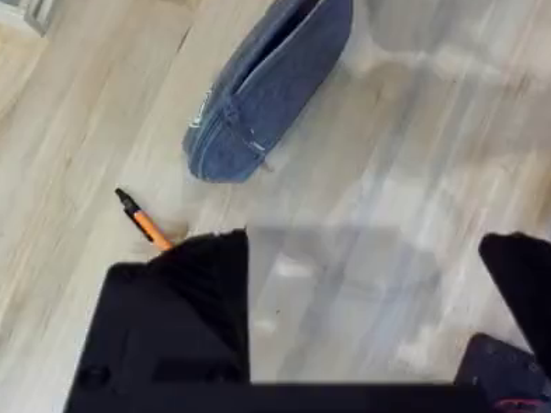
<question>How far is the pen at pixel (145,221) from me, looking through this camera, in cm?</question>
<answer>50.0</answer>
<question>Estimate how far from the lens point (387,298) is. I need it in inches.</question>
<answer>19.4</answer>
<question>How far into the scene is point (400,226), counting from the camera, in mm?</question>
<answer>502</answer>
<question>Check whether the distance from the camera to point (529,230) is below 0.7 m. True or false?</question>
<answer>true</answer>
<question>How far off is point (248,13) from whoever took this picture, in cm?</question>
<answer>53.4</answer>
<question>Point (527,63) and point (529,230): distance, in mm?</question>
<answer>166</answer>
